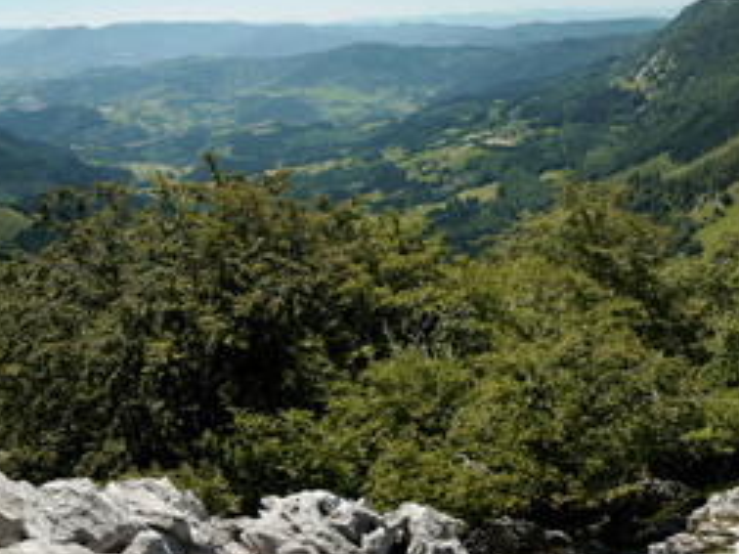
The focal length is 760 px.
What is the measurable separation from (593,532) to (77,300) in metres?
23.6

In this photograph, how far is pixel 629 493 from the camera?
28702 mm

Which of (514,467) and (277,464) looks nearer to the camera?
(514,467)

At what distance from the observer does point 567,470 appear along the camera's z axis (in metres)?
24.2

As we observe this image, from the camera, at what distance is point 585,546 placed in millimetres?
24269

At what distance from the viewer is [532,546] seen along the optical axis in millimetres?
23973

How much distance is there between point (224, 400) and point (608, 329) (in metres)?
16.5

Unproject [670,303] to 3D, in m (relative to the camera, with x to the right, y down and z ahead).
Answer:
(15.46, 1.33, 40.39)

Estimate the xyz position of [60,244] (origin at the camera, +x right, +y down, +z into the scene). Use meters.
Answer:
(-15.68, -1.65, 37.65)

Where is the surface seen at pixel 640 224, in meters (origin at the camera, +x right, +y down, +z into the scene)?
(14.38, -2.86, 41.48)

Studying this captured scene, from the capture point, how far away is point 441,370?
27.8 m

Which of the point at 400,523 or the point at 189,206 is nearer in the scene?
the point at 400,523

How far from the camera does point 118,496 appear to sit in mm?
17755

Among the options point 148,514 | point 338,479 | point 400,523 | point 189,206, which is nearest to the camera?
point 148,514

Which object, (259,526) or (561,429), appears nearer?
(259,526)

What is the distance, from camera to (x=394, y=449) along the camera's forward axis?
958 inches

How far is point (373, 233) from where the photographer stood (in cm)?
4213

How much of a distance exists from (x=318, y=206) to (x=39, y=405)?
18.8 meters

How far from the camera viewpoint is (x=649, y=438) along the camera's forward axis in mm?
25437

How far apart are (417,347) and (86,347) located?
1351 centimetres

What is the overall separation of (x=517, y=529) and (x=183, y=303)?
1522 cm

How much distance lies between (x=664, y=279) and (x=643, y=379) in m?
15.8

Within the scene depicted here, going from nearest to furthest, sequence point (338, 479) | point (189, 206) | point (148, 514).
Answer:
point (148, 514), point (338, 479), point (189, 206)
